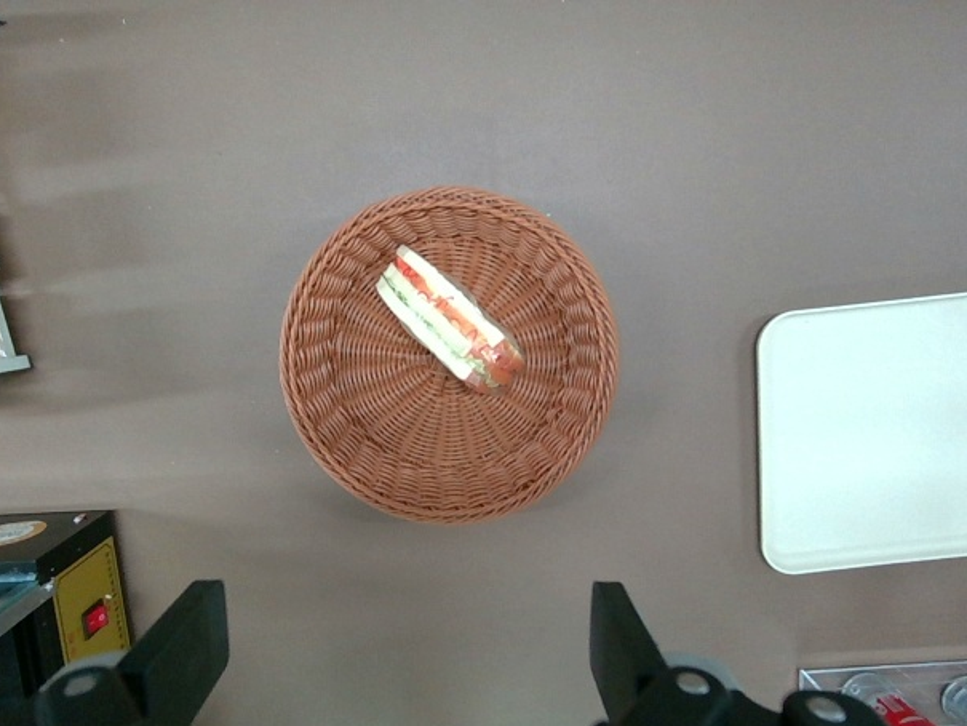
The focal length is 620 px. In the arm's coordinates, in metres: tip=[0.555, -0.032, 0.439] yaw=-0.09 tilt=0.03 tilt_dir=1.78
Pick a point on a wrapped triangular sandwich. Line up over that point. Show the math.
Wrapped triangular sandwich: at (451, 317)
Going straight down, the gripper lands at: (448, 384)
Gap right in the picture ~ 0.005 m
Gap up in the picture ~ 0.065 m
Picture right, in the arm's axes = (cos(yaw), sin(yaw)) = (cos(-0.09), sin(-0.09)) = (0.996, -0.090)
Picture up, in the arm's axes = (-sin(yaw), cos(yaw)) = (0.090, 0.996)
Move = gap right * picture right + gap up * picture up = 0.005 * (0.996, -0.090) + 0.065 * (0.090, 0.996) = (0.011, 0.064) m
Target = tip + move = (0.555, -0.032) + (0.011, 0.064) = (0.566, 0.032) m
Length of the move = sqrt(0.011**2 + 0.064**2) = 0.065 m
Already lined up (within 0.02 m)? 0.065 >= 0.02, so no
